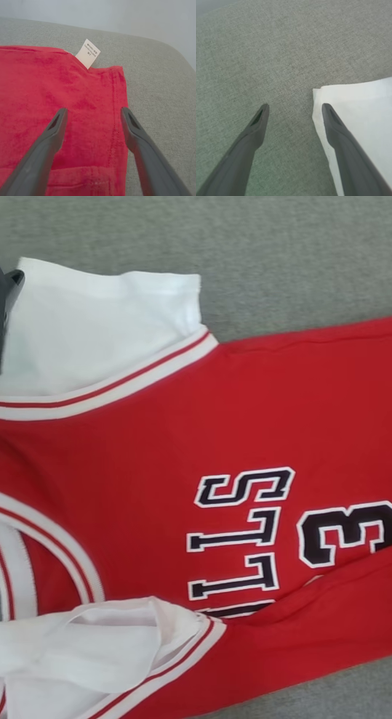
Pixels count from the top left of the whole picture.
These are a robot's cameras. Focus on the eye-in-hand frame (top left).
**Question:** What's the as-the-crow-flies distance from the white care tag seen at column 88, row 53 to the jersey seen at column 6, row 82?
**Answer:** 104 mm

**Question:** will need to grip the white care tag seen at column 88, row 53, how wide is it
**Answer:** 23 mm

